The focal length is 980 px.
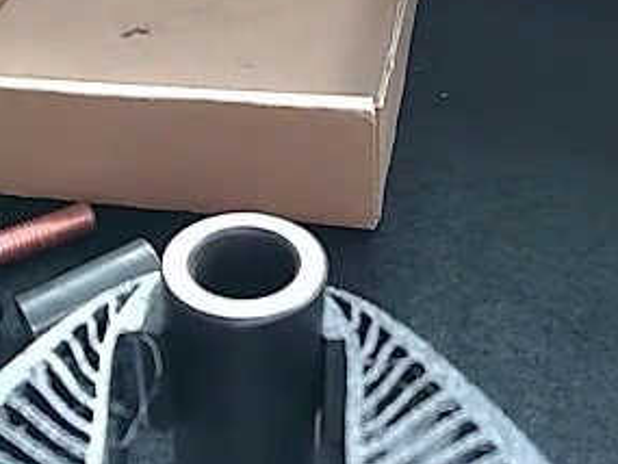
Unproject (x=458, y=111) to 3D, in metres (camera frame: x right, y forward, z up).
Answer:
(0.047, 0.308, 0.038)

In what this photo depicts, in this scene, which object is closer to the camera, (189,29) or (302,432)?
(302,432)

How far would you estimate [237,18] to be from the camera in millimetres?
343

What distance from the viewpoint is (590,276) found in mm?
259

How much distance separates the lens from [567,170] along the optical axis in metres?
0.288

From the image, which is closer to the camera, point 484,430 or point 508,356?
point 484,430

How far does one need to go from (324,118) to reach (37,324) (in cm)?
8.6

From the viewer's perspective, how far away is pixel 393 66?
26.8cm

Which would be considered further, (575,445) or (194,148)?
(194,148)

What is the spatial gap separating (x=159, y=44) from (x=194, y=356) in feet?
0.767

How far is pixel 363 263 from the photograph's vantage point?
26.5cm

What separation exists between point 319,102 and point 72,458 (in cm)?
15.8

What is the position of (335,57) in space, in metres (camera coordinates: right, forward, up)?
(0.009, 0.326, 0.058)

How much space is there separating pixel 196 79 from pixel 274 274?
0.202 metres

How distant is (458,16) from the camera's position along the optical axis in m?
0.346

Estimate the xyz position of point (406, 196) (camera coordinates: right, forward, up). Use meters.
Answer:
(0.028, 0.281, 0.010)

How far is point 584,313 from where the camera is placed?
25.1 centimetres

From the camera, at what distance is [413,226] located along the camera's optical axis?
0.273 meters

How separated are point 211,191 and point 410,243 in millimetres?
57

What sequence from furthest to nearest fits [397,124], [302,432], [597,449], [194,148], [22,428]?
[397,124]
[194,148]
[597,449]
[302,432]
[22,428]

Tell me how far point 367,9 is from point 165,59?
75 millimetres

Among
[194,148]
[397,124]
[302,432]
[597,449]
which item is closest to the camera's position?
[302,432]

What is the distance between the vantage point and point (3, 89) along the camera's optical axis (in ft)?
0.829
